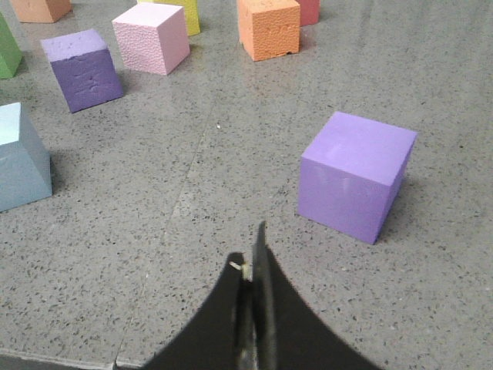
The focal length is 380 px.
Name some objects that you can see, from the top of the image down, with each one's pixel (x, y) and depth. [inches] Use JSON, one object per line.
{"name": "orange cube", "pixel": [268, 28], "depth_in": 17.7}
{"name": "pink cube", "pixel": [151, 37], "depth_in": 16.9}
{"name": "purple cube", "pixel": [82, 63], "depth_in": 15.2}
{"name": "light blue cube", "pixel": [25, 166], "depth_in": 11.7}
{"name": "purple cube", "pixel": [352, 172], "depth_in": 9.3}

